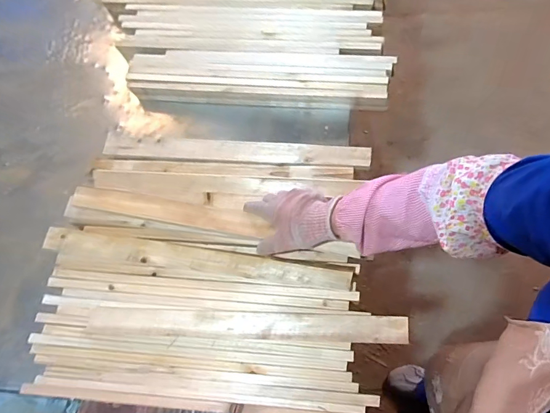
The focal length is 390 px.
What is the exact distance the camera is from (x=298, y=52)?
0.785 meters

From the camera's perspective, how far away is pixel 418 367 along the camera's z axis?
1.139 meters

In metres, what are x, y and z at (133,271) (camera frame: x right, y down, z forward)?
(-0.225, 0.109, 0.662)

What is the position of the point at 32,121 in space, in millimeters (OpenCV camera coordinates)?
(-461, -158, 848)

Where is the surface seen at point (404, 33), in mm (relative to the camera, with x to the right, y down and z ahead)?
(562, -733, 1697)

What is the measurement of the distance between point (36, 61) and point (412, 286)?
1158 mm

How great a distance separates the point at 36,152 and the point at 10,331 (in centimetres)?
33.2

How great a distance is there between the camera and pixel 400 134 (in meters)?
1.523

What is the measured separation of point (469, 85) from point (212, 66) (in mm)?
1305

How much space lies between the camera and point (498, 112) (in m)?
1.620

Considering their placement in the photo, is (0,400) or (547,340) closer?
(547,340)

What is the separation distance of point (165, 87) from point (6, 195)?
0.345 m

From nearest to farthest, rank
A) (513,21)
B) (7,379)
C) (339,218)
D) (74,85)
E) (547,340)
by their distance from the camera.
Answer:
(547,340), (339,218), (7,379), (74,85), (513,21)

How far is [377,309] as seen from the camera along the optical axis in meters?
1.247

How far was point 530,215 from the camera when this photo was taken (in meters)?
0.285

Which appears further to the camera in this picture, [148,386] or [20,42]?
[20,42]

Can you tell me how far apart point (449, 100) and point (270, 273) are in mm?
1369

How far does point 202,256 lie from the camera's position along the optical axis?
2.100 feet

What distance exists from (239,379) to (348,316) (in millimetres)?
187

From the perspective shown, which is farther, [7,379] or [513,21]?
[513,21]

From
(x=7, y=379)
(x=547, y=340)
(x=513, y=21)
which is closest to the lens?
(x=547, y=340)

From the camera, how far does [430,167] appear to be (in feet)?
1.480

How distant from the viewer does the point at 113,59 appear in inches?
34.62
